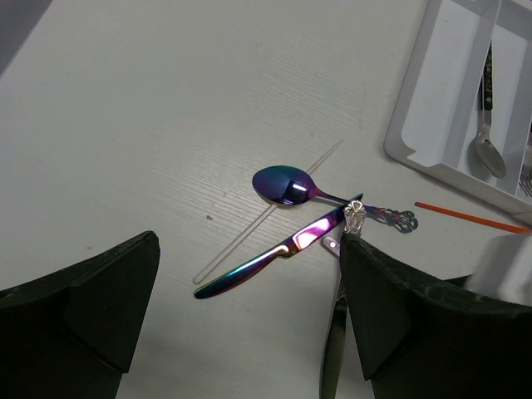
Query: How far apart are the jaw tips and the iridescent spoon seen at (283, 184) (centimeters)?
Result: 20.8
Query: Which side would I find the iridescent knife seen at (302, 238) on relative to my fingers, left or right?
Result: right
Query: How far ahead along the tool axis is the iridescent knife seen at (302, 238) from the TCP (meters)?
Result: 0.114
